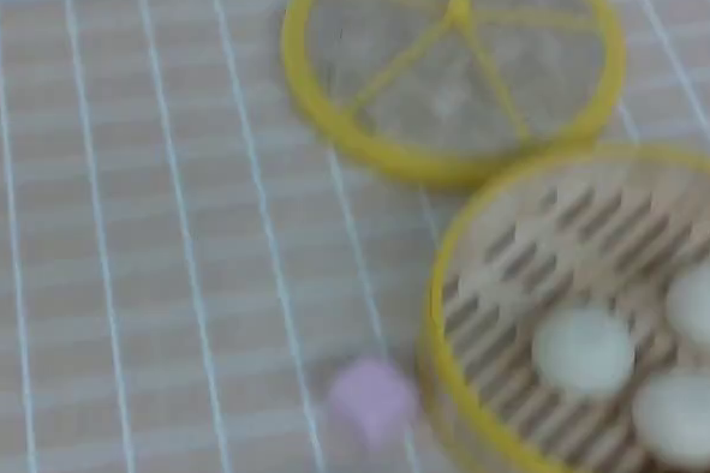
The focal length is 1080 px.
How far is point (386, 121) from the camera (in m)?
0.634
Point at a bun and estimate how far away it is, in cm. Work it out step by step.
Location: (583, 348)
Edges: (534, 333), (632, 366)
Span in the image = √((632 - 534)² + (366 - 333)²) = 103 px
True span ≈ 5.1 cm
Depth = focal length · true span / span in the image = 1080 · 5.1 / 103 = 53.5 cm
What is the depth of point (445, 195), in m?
0.638
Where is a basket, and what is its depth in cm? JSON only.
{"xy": [434, 336], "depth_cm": 52.6}
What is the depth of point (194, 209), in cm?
62.6
